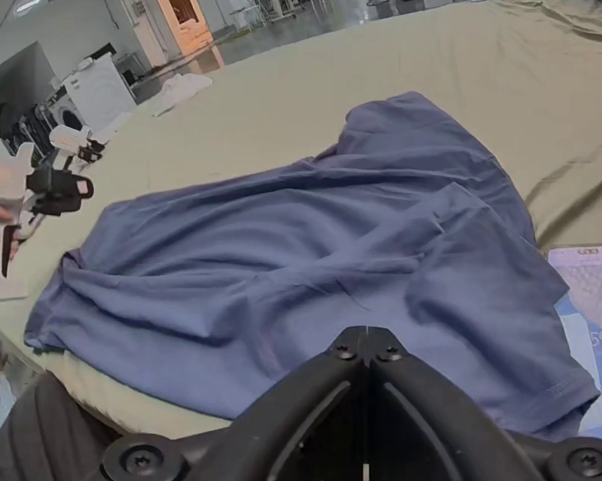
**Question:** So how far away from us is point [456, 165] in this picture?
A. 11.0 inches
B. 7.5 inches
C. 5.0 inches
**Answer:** A.

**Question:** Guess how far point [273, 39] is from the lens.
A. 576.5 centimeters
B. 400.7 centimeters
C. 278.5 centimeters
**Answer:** B.

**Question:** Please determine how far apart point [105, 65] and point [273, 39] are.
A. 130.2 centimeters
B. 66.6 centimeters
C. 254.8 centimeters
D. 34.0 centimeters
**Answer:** C.

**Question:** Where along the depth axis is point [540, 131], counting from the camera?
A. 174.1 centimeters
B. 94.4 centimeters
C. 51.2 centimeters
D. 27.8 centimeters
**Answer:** D.

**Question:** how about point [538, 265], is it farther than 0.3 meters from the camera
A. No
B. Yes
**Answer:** A.

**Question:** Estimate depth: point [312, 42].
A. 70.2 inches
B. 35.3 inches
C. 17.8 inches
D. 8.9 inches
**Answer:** B.

